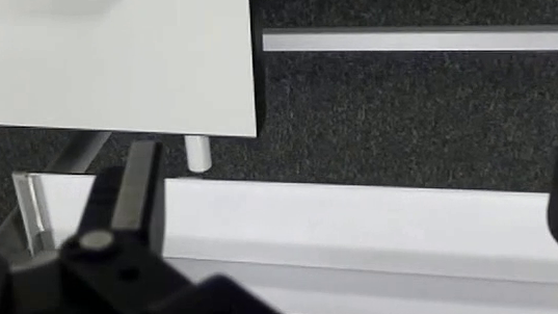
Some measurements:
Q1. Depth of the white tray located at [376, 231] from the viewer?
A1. 53.3 cm.

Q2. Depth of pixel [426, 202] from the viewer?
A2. 51.2 cm.

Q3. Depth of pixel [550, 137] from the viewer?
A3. 122.1 cm.

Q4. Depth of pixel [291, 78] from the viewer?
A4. 124.9 cm.

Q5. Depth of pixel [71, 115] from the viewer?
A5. 41.6 cm.

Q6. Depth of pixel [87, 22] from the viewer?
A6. 38.3 cm.

